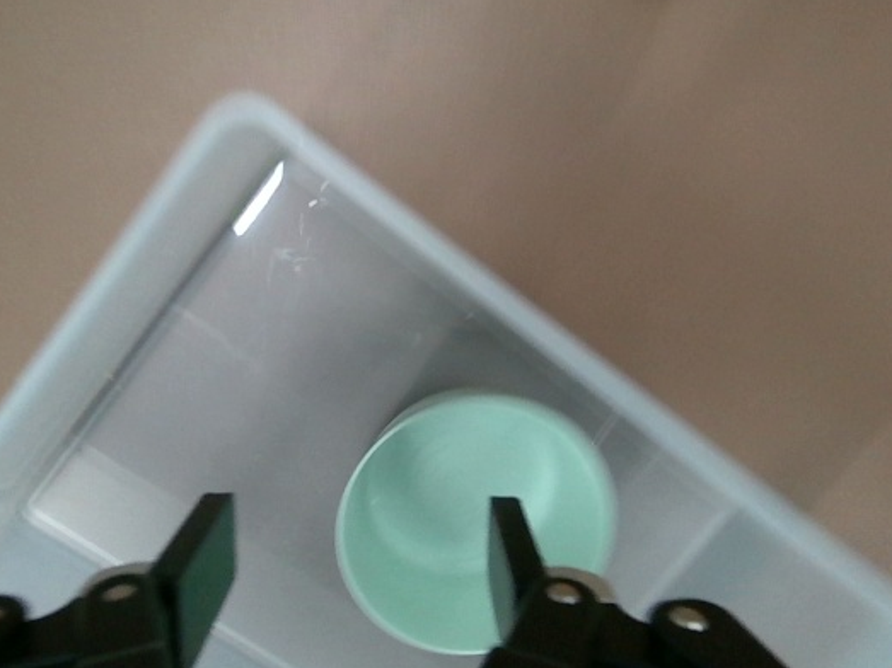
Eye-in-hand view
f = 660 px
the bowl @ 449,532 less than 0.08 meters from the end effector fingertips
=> No.
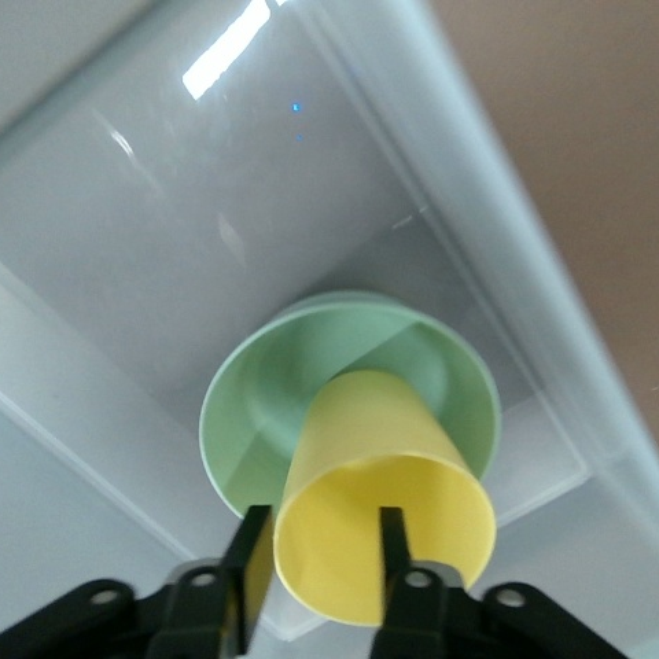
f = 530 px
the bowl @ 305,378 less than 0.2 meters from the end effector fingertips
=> Yes.
